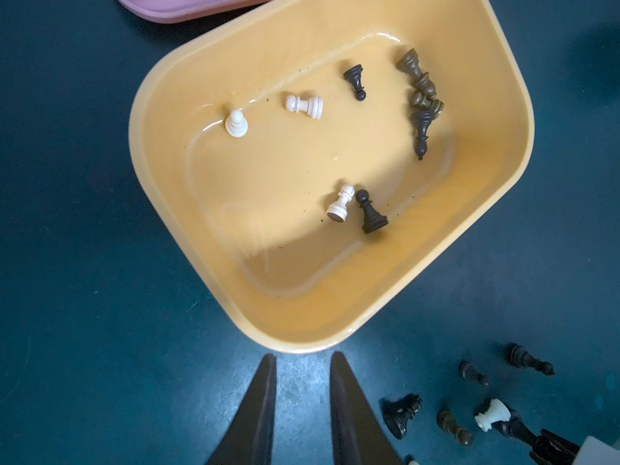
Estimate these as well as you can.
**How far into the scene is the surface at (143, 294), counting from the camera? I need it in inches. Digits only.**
7

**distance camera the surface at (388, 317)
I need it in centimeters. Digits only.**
23

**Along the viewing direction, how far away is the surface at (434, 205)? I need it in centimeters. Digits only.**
21

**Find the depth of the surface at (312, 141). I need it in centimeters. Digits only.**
20

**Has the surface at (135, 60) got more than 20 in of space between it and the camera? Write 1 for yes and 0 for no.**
0

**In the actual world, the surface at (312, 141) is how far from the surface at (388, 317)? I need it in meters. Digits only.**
0.15

